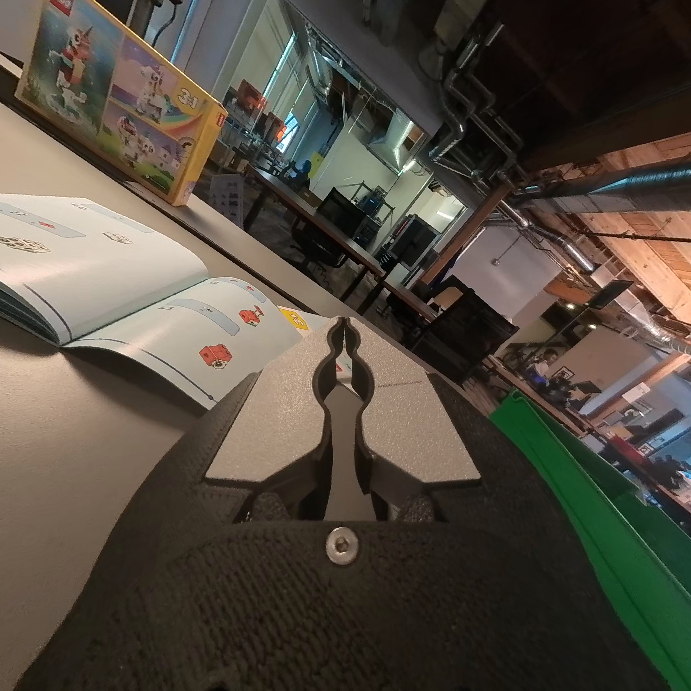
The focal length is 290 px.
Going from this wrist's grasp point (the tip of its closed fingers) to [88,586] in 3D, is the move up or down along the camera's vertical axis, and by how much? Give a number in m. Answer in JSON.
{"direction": "down", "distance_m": 0.054}

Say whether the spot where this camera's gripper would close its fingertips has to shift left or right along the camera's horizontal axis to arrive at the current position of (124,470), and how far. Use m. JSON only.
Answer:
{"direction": "left", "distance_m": 0.096}

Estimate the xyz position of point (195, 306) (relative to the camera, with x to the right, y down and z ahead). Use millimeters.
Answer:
(-115, -30, 222)

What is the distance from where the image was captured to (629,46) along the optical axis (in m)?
2.540

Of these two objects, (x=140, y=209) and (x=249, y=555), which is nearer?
(x=249, y=555)

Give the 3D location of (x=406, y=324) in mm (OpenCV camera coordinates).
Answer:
(864, -302, 4084)

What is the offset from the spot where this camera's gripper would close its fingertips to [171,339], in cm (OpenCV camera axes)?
(-10.8, 1.0, 2.7)

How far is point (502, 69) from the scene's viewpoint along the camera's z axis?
337.9cm

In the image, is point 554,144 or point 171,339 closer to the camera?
point 171,339

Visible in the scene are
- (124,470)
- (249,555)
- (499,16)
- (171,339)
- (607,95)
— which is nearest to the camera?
(249,555)

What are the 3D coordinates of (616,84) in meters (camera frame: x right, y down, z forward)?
(2.716, -2.615, 2.907)

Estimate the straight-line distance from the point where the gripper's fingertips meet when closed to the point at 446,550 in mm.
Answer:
116

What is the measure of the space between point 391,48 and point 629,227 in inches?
160.96

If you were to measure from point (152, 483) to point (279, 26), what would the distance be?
6771mm

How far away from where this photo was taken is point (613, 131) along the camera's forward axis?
2704mm

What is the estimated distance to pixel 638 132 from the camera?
251.6cm

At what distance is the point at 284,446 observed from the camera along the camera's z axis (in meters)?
0.072

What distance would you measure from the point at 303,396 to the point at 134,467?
0.100 metres

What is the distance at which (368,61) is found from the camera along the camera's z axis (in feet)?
12.801

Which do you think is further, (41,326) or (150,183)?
(150,183)

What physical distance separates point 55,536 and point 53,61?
514 millimetres

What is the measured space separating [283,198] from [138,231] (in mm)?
2076

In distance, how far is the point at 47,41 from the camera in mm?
326

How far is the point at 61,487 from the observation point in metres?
0.109

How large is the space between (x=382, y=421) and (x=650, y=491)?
4.818 m

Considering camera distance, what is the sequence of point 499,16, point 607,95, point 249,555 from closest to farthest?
point 249,555
point 499,16
point 607,95

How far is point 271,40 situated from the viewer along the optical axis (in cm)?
455.2
